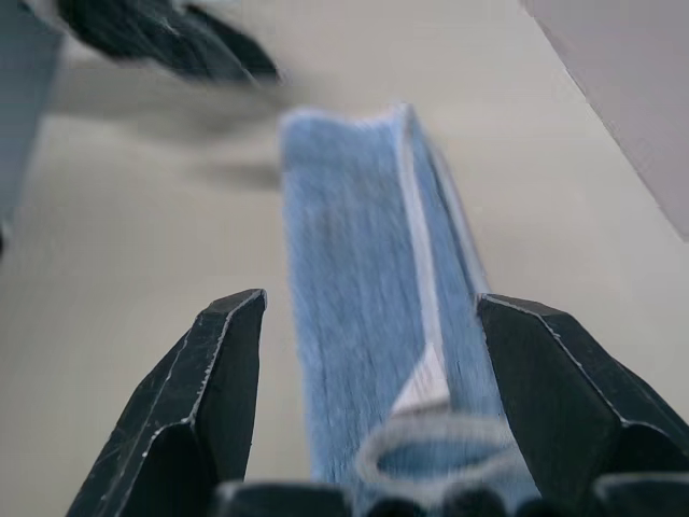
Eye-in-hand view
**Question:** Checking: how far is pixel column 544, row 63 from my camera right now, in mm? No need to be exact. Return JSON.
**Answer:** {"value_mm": 349}

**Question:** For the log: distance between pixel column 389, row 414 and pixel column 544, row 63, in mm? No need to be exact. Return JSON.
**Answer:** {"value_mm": 319}

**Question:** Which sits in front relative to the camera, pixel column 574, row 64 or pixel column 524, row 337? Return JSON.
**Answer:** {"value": "pixel column 524, row 337"}

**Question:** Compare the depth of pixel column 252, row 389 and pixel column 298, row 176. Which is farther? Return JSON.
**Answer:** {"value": "pixel column 298, row 176"}

